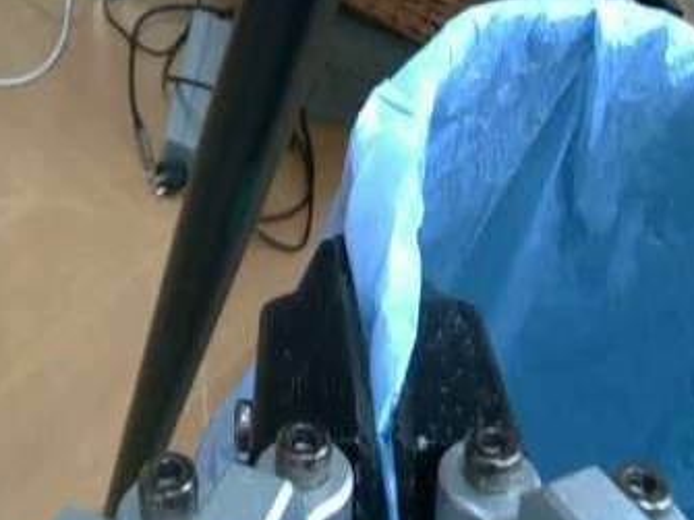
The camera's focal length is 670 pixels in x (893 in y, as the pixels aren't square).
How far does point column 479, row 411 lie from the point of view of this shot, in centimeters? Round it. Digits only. 9
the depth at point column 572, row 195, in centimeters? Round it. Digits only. 21
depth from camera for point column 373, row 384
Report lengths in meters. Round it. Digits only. 0.10
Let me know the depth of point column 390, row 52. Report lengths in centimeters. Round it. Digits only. 107
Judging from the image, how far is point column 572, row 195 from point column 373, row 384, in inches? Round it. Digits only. 5
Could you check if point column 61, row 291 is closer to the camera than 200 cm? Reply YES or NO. YES
